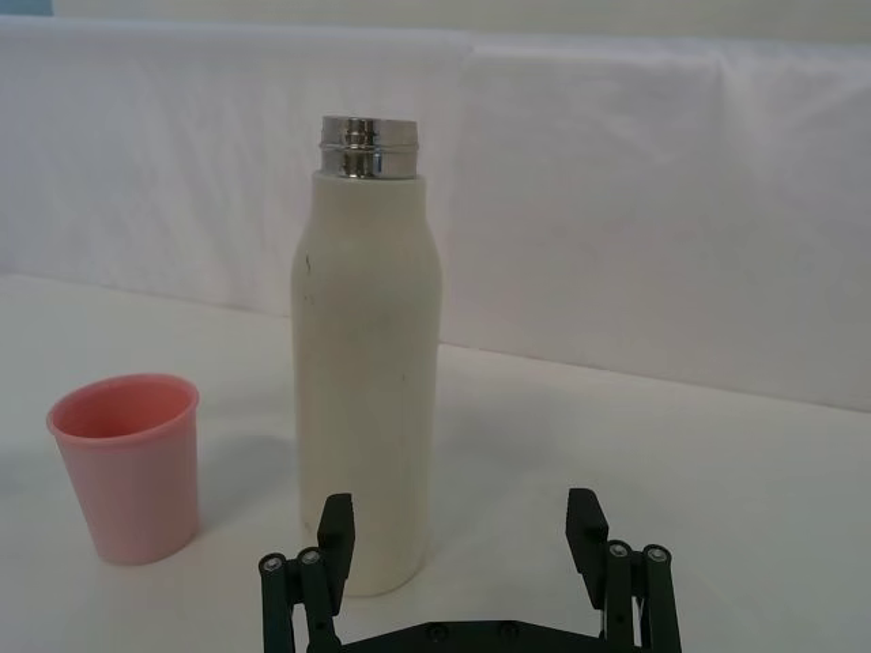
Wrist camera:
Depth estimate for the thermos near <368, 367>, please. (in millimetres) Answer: The camera is 223 millimetres from the thermos near <368, 367>.
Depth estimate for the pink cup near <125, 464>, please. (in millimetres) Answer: About 250 millimetres from the camera.
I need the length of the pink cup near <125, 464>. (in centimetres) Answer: Around 10 centimetres long.
